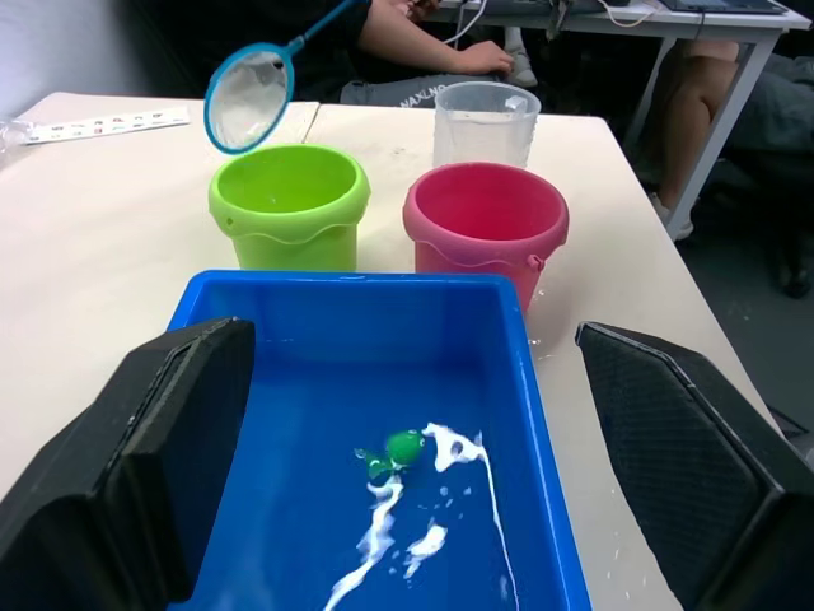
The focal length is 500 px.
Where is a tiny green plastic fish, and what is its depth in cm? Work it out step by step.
Pixel: (402, 446)
Edges: (367, 464), (423, 441)
Size in pixels = sqrt((423 - 367)**2 + (464 - 441)**2) = 61 px
Actual size ~ 3.3 cm
Depth = focal length * actual size / size in pixels = 500 * 3.3 / 61 = 27.0 cm
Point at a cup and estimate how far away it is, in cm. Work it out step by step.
Pixel: (295, 234)
Edges: (210, 207), (365, 207)
Size in pixels = 365 - 210 = 155 px
Actual size ~ 10.0 cm
Depth = focal length * actual size / size in pixels = 500 * 10.0 / 155 = 32.3 cm
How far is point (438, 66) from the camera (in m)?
0.94
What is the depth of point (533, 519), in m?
0.20
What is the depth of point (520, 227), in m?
0.38
